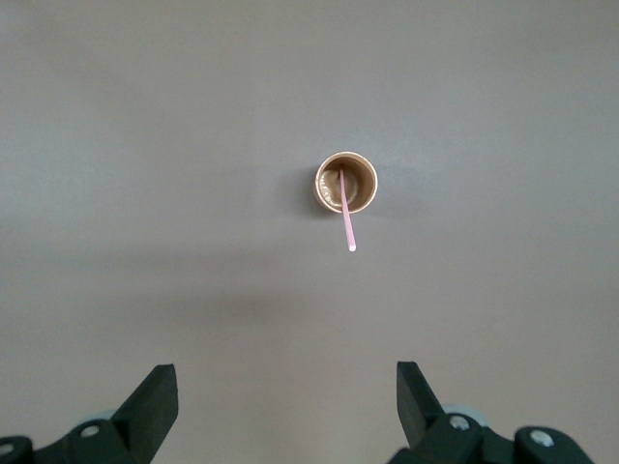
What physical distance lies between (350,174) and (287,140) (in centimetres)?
11.6

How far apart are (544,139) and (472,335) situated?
0.348 m

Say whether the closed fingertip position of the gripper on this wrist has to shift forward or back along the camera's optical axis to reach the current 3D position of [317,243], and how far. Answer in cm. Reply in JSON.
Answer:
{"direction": "forward", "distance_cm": 45.8}

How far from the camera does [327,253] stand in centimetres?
62.4

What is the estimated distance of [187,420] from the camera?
0.649 metres

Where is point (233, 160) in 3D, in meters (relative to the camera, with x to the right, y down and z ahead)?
(-0.127, -0.118, 0.609)

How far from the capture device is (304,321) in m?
0.634

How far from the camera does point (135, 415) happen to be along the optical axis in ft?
0.376

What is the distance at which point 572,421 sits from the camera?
65.4 centimetres

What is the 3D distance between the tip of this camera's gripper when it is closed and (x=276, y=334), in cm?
48.8

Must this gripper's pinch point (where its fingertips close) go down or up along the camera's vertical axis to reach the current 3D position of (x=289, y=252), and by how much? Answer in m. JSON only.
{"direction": "up", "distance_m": 0.028}

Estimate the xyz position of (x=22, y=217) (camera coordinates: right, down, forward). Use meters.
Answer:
(-0.479, -0.026, 0.614)

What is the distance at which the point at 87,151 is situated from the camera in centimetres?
60.5

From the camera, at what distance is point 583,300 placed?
0.634 meters

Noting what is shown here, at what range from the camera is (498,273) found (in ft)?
2.063

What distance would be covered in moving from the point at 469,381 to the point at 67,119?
80.4 centimetres

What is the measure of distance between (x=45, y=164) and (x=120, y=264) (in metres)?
0.201

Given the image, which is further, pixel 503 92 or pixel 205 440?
pixel 205 440

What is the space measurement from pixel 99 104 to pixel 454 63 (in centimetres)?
57.6

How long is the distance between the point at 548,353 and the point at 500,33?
54.2 centimetres

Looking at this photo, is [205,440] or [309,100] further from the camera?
[205,440]

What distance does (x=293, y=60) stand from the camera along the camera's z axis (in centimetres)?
59.5

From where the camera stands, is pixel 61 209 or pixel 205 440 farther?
pixel 205 440

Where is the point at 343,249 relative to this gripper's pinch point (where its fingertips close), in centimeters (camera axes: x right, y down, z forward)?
(6.4, -3.3, 46.0)

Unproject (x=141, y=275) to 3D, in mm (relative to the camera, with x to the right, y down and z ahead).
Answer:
(-285, 71, 624)
